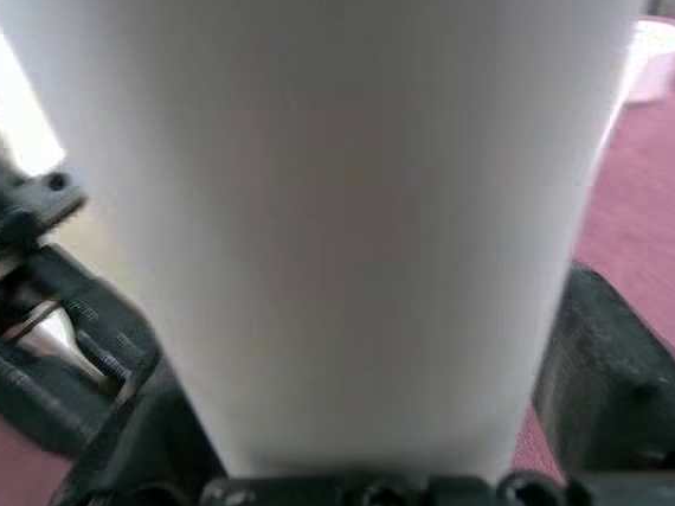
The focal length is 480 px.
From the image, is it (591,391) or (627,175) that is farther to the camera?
(627,175)

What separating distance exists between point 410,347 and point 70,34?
0.154ft

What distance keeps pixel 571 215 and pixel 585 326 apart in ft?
0.064

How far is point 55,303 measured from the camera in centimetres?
14.0

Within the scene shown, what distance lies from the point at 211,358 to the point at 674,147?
0.308 m

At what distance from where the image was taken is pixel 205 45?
4.0cm

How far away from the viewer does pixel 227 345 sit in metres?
0.061

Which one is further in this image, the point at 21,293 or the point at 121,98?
the point at 21,293

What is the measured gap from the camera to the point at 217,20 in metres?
0.039

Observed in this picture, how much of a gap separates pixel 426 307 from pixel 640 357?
0.031m

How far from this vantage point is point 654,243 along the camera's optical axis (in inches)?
8.38

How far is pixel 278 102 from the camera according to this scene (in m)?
0.042

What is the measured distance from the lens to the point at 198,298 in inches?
2.25

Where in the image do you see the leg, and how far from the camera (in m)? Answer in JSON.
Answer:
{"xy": [345, 197], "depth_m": 0.046}

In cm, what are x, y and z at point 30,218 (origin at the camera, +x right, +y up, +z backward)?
(-8.4, 0.9, -13.1)

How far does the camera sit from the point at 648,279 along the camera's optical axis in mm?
195

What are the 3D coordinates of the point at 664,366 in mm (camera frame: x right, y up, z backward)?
(42, -15, -61)
